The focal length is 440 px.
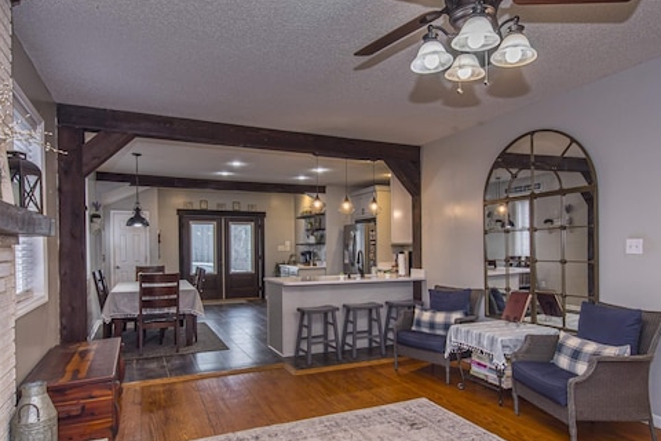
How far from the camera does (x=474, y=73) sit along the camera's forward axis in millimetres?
2327

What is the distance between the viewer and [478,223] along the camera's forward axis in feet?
15.8

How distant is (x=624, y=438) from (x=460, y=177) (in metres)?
3.04

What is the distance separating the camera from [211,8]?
2515mm

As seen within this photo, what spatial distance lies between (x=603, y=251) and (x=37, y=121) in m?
4.49

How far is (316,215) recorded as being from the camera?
10.0 meters

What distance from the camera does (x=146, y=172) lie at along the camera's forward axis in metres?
8.11

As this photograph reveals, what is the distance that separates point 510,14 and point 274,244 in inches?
337

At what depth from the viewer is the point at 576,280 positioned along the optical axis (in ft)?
12.2

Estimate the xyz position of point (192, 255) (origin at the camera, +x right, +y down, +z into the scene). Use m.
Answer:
(-3.10, 0.80, 9.88)

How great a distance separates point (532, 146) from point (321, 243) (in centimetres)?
626

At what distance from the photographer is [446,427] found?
3.07m

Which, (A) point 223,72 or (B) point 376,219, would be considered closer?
(A) point 223,72

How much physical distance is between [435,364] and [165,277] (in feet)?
10.9

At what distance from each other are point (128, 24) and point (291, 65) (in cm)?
108

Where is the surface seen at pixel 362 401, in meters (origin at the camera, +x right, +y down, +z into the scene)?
(0.28, 1.56, 3.67)

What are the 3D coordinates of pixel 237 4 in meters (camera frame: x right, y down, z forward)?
(-0.51, -1.17, 2.47)

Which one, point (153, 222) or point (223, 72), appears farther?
point (153, 222)

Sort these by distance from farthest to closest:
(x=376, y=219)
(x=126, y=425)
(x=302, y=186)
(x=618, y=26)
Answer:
(x=302, y=186) > (x=376, y=219) > (x=126, y=425) > (x=618, y=26)

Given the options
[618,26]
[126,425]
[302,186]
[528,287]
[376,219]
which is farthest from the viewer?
[302,186]

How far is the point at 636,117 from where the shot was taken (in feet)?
10.8

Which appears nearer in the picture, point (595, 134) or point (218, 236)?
point (595, 134)

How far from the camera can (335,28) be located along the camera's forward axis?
8.96ft
